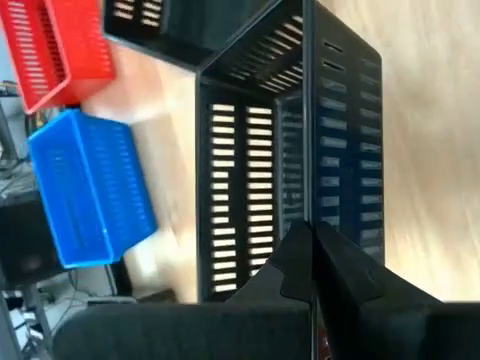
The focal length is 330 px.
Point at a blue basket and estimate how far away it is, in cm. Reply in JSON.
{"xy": [118, 225], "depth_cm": 32.1}
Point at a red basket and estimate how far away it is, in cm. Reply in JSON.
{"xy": [47, 65], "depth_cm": 38.8}
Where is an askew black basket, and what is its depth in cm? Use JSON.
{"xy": [290, 94], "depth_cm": 19.4}
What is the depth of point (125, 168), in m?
0.343
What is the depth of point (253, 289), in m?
0.063
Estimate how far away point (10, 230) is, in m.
1.896
